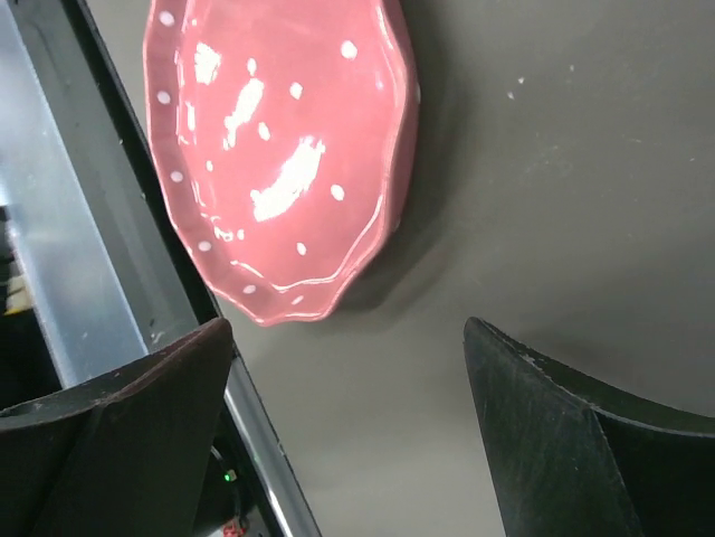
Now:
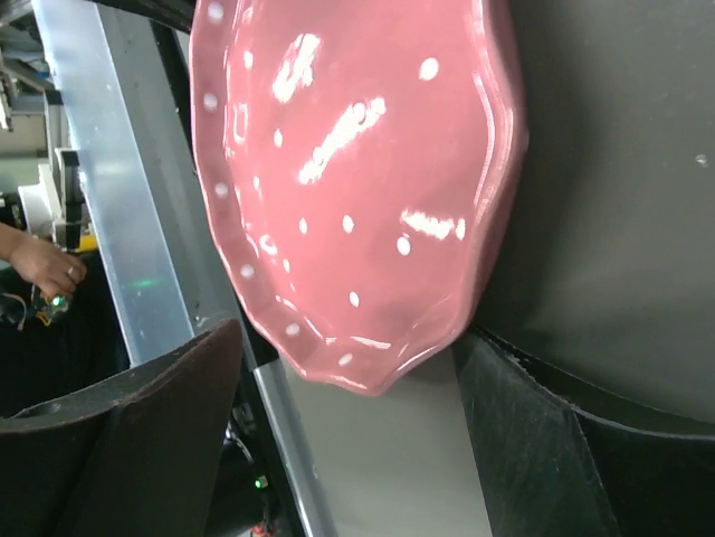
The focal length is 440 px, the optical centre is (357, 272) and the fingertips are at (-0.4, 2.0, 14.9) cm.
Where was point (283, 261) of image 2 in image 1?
[238, 231]
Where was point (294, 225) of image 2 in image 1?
[246, 196]
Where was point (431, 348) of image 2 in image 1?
[364, 259]
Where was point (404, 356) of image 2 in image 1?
[345, 276]
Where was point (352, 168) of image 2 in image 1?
[293, 134]
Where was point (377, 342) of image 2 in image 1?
[323, 279]
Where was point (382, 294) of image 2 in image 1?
[324, 238]
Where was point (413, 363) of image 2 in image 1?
[352, 278]
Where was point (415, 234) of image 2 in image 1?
[346, 181]
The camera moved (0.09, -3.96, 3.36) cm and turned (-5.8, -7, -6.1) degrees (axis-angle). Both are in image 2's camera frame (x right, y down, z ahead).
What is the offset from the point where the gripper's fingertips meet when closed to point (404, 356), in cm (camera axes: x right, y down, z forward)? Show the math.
In image 1: (345, 276)
Lens distortion: small
With the camera's turn undone = (345, 276) rotated by (5.8, 7, 6.1) degrees = (401, 233)
Shift in y = 233 - 356 = -123 px
Pixels from centre = 233 - 272 = -39 px
Depth = (focal length * move down - pixels from centre * move ahead) / shift = (440 * (-3.96) - (-39) * 3.36) / (-123) = (-1742.4 - (-131.04)) / (-123) = -1611.36 / (-123) = 13.1 cm
Right of the camera = (x - centre x) * depth / focal length = (404 - 357) * 13.1 / 440 = 1.4 cm
Down from the camera = (y - centre y) * depth / focal length = (356 - 272) * 13.1 / 440 = 2.5 cm
Offset = (right, down, depth) - fingertips = (1.4, 2.5, 13.1) - (-0.4, 2.0, 14.9) = (1.8, 0.5, -1.8) cm
If I closed now, would that point be between the fingertips? maybe
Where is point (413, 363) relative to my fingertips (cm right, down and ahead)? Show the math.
In image 1: (352, 278)
Lens distortion: small
With the camera's turn undone = (352, 278) rotated by (5.8, 7, 6.1) degrees = (408, 236)
Shift in y = 236 - 363 = -127 px
Pixels from centre = 236 - 272 = -36 px
Depth = (focal length * move down - pixels from centre * move ahead) / shift = (440 * (-3.96) - (-36) * 3.36) / (-127) = (-1742.4 - (-120.96)) / (-127) = -1621.44 / (-127) = 12.8 cm
Right of the camera = (x - centre x) * depth / focal length = (413 - 357) * 12.8 / 440 = 1.6 cm
Down from the camera = (y - centre y) * depth / focal length = (363 - 272) * 12.8 / 440 = 2.6 cm
Offset = (right, down, depth) - fingertips = (1.6, 2.6, 12.8) - (-0.4, 2.0, 14.9) = (2.0, 0.6, -2.1) cm
If I closed now, would that point be between the fingertips? maybe
